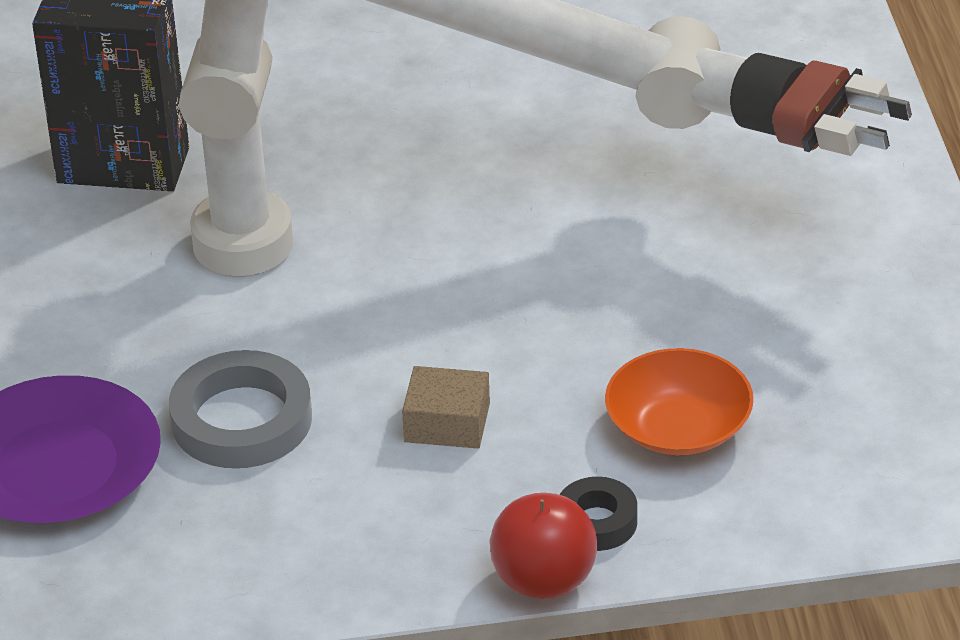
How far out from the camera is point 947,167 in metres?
2.872

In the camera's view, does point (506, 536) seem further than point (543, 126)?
No

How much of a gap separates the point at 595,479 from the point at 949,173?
0.504 m

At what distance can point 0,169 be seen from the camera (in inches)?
114.69

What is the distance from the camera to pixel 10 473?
8.583 feet

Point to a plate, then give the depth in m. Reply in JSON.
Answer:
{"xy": [71, 447], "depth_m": 2.636}

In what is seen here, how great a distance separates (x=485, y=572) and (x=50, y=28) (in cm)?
62.9

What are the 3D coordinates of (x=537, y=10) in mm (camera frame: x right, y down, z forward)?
(47, -252, 2679)

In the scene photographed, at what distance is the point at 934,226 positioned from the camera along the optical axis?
9.229ft

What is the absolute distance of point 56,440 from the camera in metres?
2.643

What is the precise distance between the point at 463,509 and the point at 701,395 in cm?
22.5

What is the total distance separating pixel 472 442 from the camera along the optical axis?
103.19 inches

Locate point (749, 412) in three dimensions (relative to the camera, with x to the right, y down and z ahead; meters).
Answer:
(0.213, 0.073, 2.601)

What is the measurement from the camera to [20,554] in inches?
100.54

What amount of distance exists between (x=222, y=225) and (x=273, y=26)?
0.341 metres

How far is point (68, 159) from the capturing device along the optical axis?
9.430 ft

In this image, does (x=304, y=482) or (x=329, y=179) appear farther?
(x=329, y=179)

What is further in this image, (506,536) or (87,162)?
(87,162)
